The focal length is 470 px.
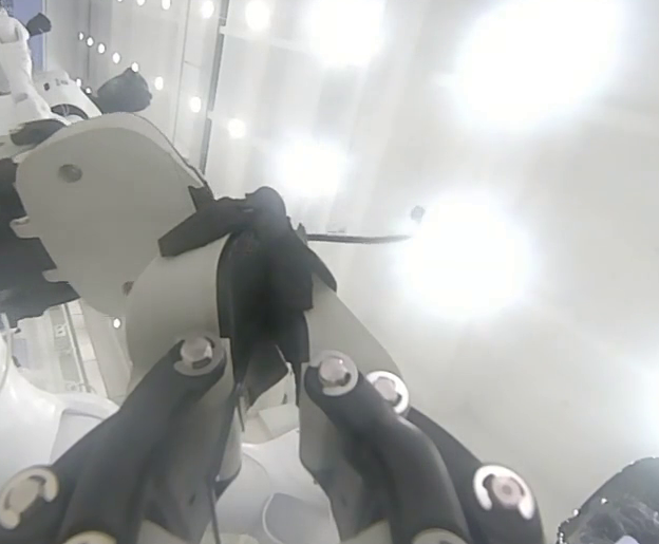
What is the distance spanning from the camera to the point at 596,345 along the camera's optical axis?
4.169 m

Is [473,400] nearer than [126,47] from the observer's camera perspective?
Yes

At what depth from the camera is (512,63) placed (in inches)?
160.04

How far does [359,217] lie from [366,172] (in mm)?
497

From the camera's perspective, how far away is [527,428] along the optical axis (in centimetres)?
471.0

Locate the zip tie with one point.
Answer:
(366, 241)

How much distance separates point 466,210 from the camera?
4552 millimetres

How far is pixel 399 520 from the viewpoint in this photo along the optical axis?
0.230 ft

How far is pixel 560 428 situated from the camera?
4526mm

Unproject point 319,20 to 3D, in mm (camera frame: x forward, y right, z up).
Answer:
(5256, -153, 2875)

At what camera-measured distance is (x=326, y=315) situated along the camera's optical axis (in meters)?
0.106

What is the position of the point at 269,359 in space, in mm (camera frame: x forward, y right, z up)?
(117, -16, -22)

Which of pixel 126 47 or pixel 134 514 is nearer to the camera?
pixel 134 514

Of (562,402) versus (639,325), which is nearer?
(639,325)

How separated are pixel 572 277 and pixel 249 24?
4803 mm

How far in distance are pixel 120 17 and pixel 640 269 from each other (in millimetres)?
7292

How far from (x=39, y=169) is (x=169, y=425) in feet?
0.259

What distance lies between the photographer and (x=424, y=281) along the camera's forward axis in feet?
16.384
